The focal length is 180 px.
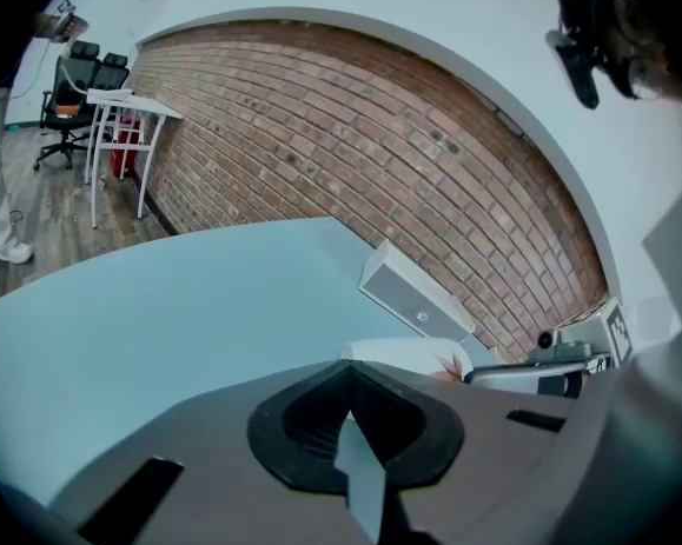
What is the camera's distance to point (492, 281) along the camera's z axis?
526mm

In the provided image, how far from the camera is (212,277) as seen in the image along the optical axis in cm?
15.0

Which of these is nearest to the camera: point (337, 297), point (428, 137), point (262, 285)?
point (262, 285)

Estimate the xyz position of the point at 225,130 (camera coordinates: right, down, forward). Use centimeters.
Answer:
(-53.8, -66.7, 61.7)

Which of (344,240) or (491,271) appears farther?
(491,271)

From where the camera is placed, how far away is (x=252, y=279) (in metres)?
0.180

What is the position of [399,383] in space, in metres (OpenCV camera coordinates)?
(0.027, 0.052, 0.072)

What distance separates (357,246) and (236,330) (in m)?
0.419

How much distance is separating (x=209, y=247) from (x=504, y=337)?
3.184ft

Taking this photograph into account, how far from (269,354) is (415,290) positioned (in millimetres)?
242

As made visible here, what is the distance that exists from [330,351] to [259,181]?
737mm

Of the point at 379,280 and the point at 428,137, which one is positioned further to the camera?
the point at 428,137

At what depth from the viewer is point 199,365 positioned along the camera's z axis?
0.092 metres

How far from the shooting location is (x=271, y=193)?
65.5 centimetres

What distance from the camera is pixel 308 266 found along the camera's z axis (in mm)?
268

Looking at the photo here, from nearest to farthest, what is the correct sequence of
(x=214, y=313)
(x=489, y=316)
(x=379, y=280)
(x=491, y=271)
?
(x=214, y=313)
(x=379, y=280)
(x=491, y=271)
(x=489, y=316)

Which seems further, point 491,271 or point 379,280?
point 491,271

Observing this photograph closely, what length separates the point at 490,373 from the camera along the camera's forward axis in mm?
88

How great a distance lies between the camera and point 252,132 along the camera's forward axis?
59.4 centimetres

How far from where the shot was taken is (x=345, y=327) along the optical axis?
8.35 inches

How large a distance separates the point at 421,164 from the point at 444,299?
435mm

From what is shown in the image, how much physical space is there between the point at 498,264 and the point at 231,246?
754mm

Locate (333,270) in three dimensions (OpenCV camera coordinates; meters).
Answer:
(-0.012, -0.004, 0.310)
